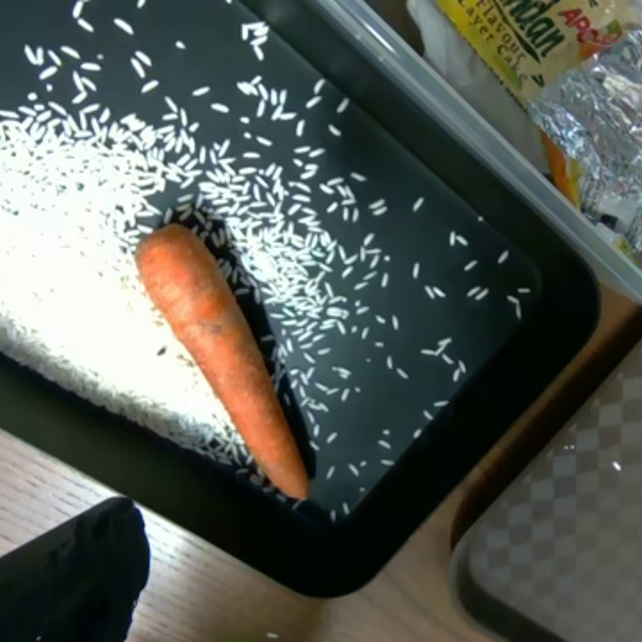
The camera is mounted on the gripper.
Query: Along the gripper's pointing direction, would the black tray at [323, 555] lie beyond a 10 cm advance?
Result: yep
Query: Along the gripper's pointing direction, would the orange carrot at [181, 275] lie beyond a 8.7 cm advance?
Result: yep
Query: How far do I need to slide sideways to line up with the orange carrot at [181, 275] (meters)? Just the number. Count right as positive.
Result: -0.085
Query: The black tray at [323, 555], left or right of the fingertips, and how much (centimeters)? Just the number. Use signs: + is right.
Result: -4.1
